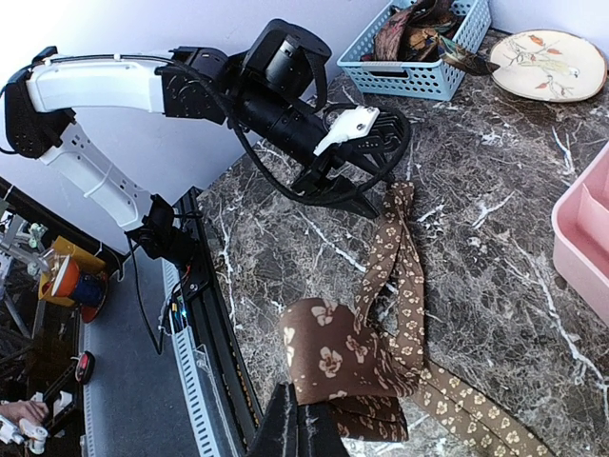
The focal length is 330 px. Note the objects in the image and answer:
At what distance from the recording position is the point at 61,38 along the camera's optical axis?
1.434 feet

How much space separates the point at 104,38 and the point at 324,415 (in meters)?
0.69

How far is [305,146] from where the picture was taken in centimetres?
33.8

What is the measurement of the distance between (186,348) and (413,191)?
42.7cm

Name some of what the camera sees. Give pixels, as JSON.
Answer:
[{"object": "tie", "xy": [332, 367]}]

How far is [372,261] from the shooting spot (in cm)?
39.4

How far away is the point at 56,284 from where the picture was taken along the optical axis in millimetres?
654

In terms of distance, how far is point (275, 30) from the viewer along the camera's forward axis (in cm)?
26.3

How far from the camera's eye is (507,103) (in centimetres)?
38.7

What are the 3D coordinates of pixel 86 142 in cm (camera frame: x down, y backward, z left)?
(-12.4, -38.8, 29.8)

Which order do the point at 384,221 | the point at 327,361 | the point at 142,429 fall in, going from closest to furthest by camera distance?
1. the point at 327,361
2. the point at 384,221
3. the point at 142,429

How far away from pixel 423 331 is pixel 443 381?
5.9 centimetres

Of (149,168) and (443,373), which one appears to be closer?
(443,373)

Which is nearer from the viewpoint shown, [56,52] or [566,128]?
[56,52]

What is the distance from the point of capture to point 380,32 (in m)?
0.49

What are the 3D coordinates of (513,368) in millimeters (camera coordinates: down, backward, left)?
(133, -244, -208)

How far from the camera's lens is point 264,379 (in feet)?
1.29

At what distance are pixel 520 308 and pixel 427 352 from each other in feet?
0.35
